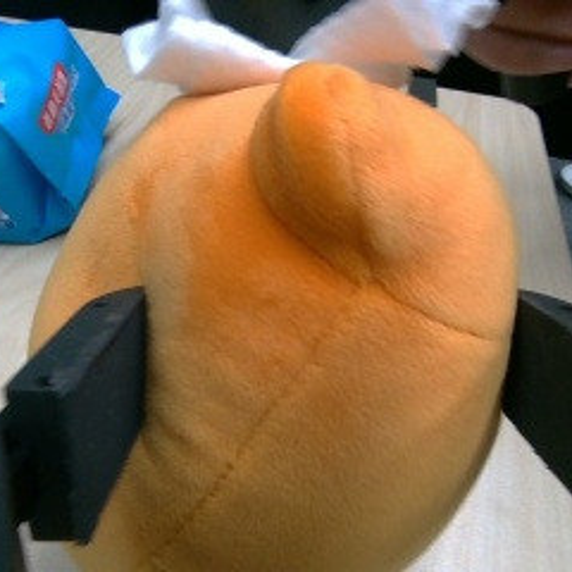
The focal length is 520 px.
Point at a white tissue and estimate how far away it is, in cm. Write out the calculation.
Pixel: (384, 36)
Opposite edges: (125, 47), (458, 47)
Span in pixels = 458 − 125 = 333 px
True span ≈ 7.3 cm
Distance = focal length × true span / span in pixels = 520 × 7.3 / 333 = 11.4 cm
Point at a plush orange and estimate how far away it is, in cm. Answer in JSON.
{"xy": [299, 210], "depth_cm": 7.1}
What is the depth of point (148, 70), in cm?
9.8
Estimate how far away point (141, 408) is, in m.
0.081
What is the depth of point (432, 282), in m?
0.070
